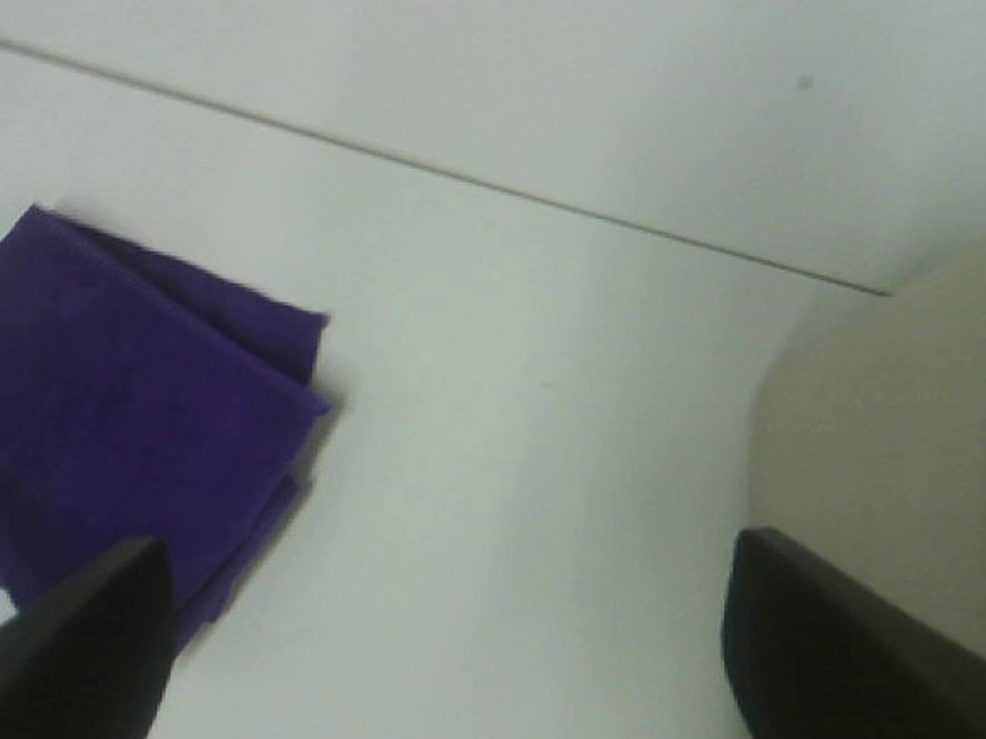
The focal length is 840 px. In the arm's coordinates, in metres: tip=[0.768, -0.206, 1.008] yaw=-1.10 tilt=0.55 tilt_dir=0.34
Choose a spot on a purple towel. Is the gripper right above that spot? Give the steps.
Purple towel: at (93, 424)
Where the gripper would land: (385, 553)
Offset right in the image ≈ -0.125 m
Offset up in the image ≈ 0.055 m
Image right, in the arm's axes = (cos(yaw), sin(yaw)) = (cos(-1.10), sin(-1.10)) = (0.454, -0.891)
Image up, in the arm's axes = (-sin(yaw), cos(yaw)) = (0.891, 0.454)
Move = offset right * image right + offset up * image up = -0.125 * (0.454, -0.891) + 0.055 * (0.891, 0.454) = (-0.008, 0.136) m
Target = tip + move = (0.768, -0.206) + (-0.008, 0.136) = (0.760, -0.070) m
Distance to move = sqrt((-0.008)^2 + 0.136^2) = 0.136 m
Lined up (within 0.02 m)? 0.136 >= 0.02, so no
